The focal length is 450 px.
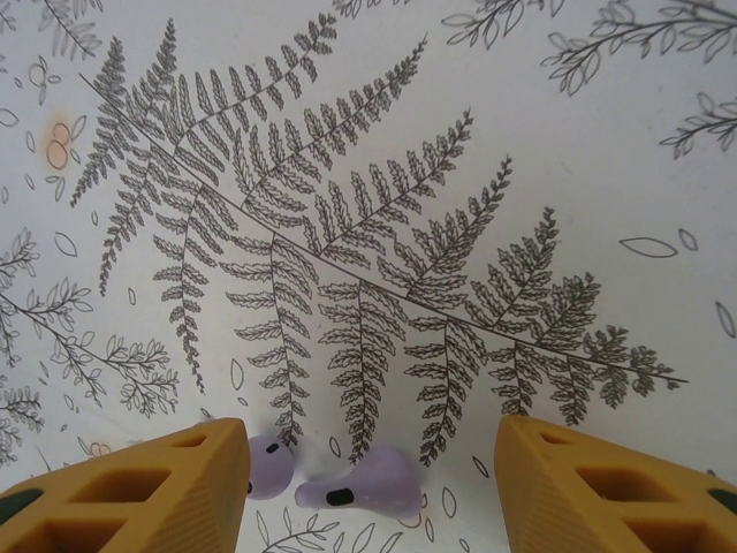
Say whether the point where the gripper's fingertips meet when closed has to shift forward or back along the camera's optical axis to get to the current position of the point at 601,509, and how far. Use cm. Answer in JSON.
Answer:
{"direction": "back", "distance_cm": 3.4}

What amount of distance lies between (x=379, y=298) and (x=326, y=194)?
27 millimetres

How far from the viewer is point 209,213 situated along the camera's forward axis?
118mm

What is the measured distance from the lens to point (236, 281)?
0.117 m

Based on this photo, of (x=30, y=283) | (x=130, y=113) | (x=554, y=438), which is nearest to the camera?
(x=554, y=438)

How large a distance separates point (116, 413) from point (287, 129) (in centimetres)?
10.0

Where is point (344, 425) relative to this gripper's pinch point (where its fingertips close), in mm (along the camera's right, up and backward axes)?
(-7, -2, -16)

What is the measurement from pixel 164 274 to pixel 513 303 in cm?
9.2

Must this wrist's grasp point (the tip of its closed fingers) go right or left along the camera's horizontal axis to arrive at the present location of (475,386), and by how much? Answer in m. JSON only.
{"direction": "right", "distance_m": 0.022}

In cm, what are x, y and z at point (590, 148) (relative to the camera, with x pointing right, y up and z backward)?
(4.2, 2.4, -8.5)

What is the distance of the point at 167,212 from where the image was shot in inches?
4.82

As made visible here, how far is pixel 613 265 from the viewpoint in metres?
0.086

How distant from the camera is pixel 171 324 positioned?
0.413 feet

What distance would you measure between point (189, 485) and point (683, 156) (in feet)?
0.324

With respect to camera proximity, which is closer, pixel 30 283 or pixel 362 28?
pixel 362 28

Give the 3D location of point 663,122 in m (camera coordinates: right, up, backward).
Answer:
(0.053, 0.027, -0.081)

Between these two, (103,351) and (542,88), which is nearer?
(542,88)

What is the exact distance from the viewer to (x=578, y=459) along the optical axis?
0.239ft

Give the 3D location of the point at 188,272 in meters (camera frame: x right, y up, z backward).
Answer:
(-0.049, 0.001, -0.122)

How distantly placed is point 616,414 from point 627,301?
0.022 meters

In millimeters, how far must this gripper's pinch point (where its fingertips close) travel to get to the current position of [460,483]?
24

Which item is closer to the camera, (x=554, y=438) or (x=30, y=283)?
(x=554, y=438)

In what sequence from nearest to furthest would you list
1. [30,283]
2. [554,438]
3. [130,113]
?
[554,438] → [130,113] → [30,283]

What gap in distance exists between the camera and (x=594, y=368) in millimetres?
89

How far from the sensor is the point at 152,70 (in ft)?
0.393

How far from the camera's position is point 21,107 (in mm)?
139
